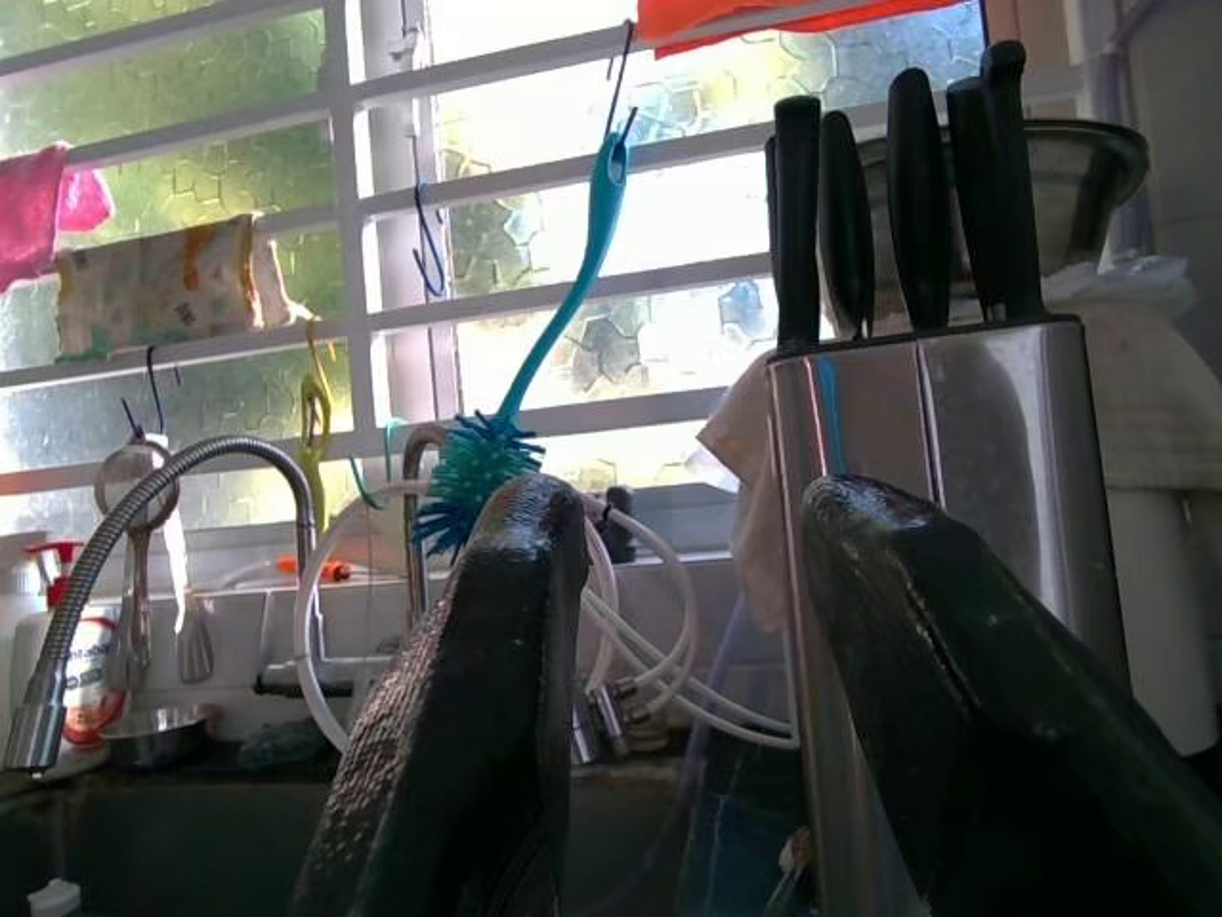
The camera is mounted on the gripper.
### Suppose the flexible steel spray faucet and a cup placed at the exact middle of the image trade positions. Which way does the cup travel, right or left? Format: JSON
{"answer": "left"}

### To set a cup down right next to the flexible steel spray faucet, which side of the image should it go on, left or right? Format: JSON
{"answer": "left"}

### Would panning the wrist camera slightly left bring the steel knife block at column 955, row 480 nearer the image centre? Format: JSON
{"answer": "no"}

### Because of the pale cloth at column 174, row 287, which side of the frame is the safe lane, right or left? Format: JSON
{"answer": "right"}

